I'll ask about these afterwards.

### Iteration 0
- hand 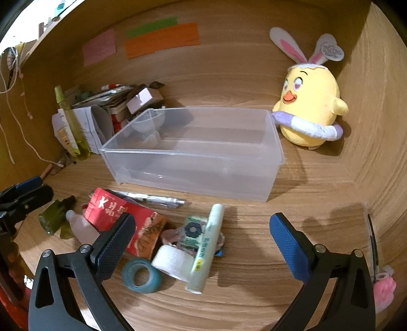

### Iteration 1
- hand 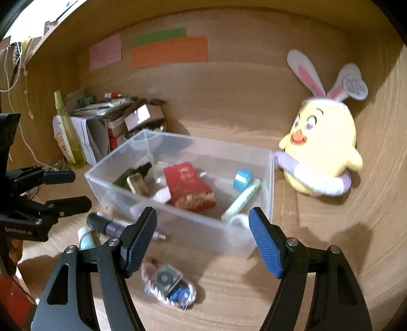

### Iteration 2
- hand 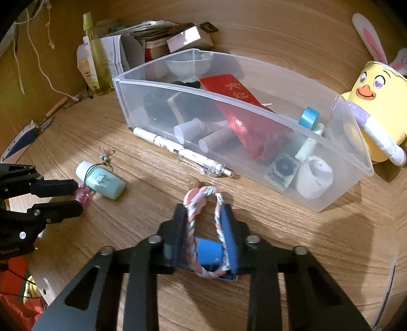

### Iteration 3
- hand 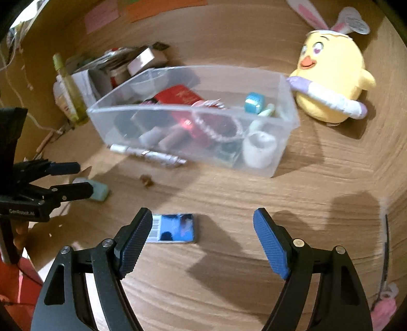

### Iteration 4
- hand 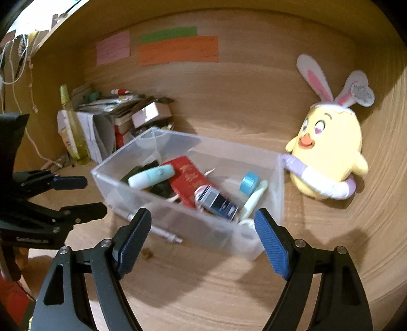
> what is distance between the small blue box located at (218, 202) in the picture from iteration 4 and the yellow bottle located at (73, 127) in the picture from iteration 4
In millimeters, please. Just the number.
378
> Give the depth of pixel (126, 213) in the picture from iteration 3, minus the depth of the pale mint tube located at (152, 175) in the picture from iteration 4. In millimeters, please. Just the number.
-74
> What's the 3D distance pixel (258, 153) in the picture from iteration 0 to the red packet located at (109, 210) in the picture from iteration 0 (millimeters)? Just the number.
267
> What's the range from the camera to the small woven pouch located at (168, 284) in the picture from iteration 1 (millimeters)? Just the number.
134
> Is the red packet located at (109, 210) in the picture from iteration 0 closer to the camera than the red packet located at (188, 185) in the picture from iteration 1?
Yes
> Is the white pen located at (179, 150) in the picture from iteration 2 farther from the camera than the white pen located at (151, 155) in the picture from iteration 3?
No
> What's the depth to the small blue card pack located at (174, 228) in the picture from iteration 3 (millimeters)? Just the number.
131
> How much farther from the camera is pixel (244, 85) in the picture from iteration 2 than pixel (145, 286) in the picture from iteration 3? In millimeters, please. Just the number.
130
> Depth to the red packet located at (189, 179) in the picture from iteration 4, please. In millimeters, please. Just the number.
254
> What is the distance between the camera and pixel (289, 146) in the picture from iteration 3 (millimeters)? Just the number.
196
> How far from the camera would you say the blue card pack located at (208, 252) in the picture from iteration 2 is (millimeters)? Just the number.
92
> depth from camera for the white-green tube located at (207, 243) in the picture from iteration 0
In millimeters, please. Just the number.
141
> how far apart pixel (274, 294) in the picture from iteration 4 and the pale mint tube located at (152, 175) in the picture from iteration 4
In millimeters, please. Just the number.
233
